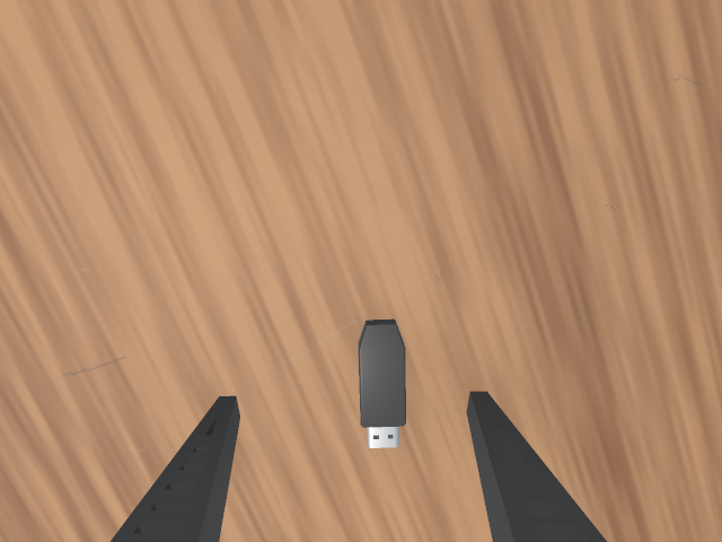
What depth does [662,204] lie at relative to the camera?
125 millimetres

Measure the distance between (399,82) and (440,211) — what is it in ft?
0.100

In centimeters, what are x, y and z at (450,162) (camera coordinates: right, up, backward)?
(2.1, 2.5, -12.2)

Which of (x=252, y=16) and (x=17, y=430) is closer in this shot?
(x=252, y=16)

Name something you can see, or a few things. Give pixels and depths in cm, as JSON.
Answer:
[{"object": "plug", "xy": [381, 383], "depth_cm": 12.8}]

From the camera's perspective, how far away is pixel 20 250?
125 mm

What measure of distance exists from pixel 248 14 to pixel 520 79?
62mm

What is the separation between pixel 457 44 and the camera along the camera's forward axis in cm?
11.6

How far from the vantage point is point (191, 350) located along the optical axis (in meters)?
0.132

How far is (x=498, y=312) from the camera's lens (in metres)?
0.131

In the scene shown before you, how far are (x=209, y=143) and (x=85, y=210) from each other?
34 mm

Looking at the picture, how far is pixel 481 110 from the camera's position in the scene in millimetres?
120

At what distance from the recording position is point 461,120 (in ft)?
0.394

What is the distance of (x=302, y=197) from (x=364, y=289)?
2.7cm

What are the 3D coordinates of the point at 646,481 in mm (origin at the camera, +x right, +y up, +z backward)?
(78, -57, -143)

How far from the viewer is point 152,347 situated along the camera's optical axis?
0.431ft
